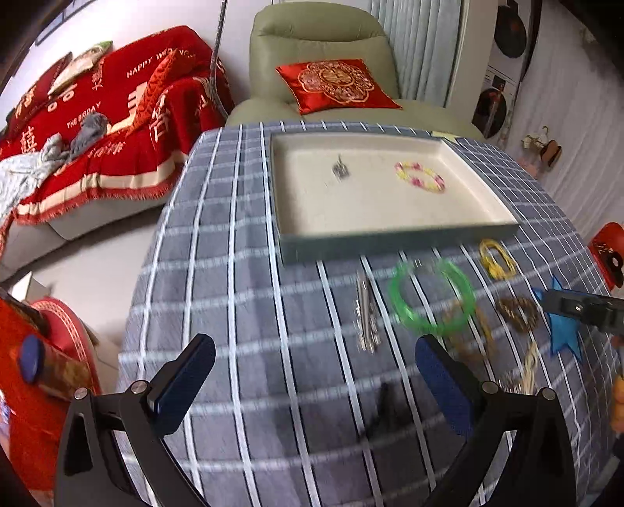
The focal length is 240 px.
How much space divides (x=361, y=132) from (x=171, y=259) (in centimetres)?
30.7

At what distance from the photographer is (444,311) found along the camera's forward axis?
180 millimetres

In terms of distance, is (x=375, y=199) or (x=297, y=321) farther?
(x=375, y=199)

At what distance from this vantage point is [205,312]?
0.18 metres

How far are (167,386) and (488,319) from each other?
0.24m

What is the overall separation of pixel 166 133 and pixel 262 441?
2.869ft

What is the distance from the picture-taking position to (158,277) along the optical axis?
18.8 cm

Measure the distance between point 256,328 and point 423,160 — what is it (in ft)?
1.15

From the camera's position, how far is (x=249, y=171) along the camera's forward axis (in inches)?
11.50

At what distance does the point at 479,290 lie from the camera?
19.3cm

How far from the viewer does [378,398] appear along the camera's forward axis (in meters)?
0.14

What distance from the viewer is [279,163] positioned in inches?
11.65

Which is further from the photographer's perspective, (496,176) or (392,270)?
(496,176)

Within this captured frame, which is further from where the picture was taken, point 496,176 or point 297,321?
point 496,176

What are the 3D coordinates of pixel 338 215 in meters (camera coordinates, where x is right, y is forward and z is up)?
(0.024, 0.238, 0.052)

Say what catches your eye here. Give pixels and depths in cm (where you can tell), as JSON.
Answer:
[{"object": "green bangle", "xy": [431, 298]}, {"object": "small silver pendant", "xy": [340, 168], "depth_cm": 28.4}, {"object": "red sofa", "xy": [140, 153], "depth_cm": 63.8}, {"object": "grey checked cloth", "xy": [233, 296], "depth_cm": 18.6}, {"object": "shallow tray", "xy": [390, 238], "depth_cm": 19.1}, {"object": "silver clip", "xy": [364, 316], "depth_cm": 17.2}]

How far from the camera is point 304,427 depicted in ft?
0.42

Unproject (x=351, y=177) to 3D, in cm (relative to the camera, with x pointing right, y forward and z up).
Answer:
(4.6, 28.2, 11.1)
